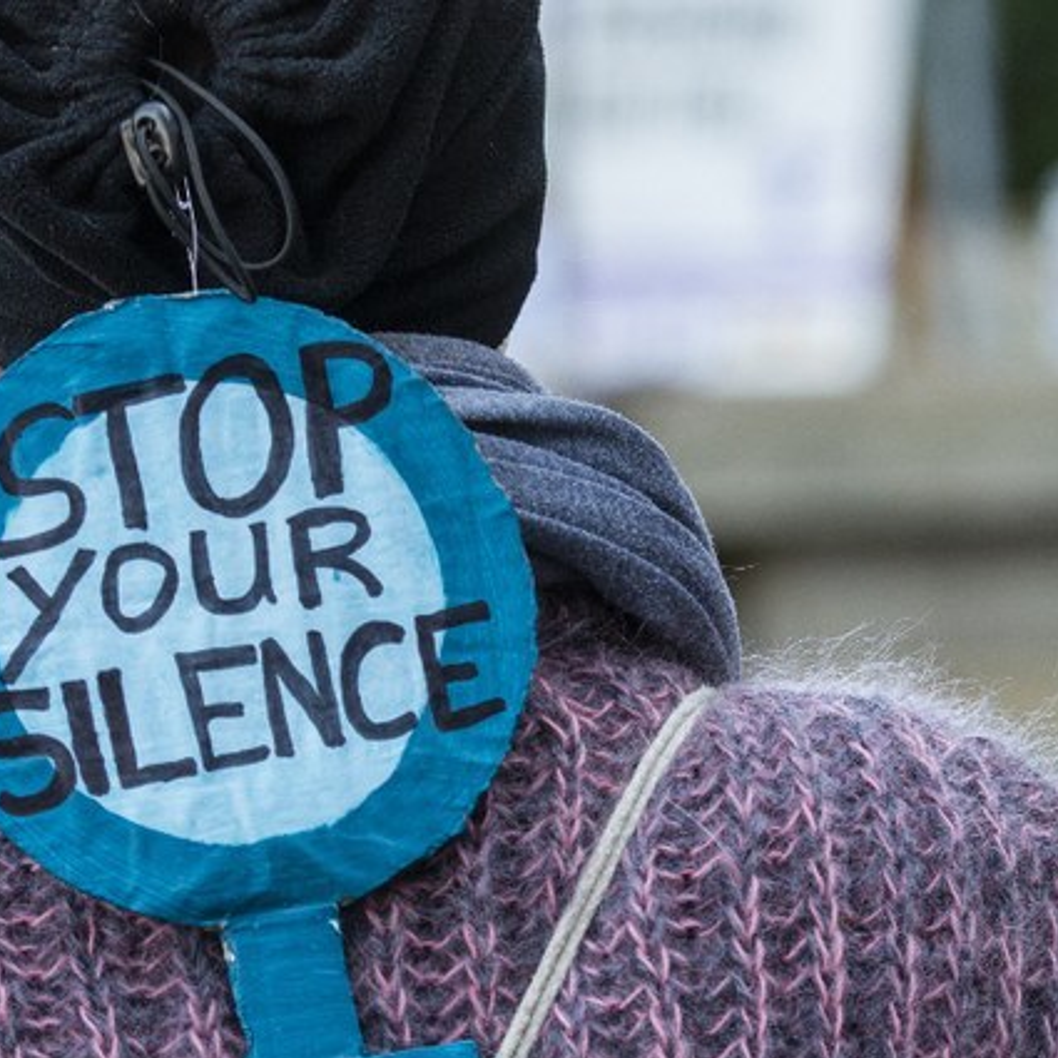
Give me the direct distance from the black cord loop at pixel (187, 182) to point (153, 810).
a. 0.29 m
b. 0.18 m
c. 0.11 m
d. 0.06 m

b. 0.18 m

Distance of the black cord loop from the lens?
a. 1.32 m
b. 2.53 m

a. 1.32 m

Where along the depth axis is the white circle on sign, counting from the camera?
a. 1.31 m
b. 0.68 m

a. 1.31 m

